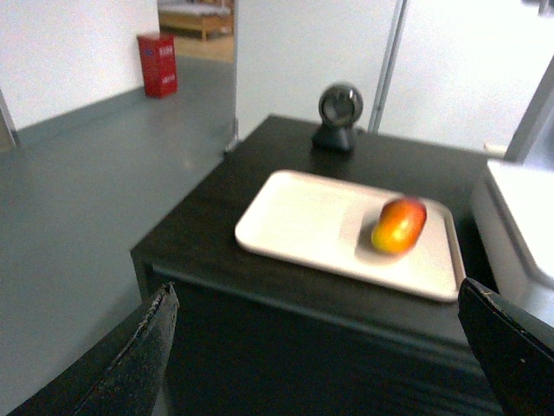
How far away does the mango sit from the point where this was shot? I need it in millimetres. A rough figure will do. Format: JSON -> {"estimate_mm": 450}
Width across the mango, please. I need it in millimetres. A rough figure will do. Format: JSON -> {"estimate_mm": 58}
Please report the distance between the lens and the tray. I need it in millimetres. A rough figure will do. Format: JSON -> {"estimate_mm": 531}
In three-dimensional space, how far apart are the mango and the tray? I need it in millimetres. A rough figure will do. Format: JSON -> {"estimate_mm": 145}
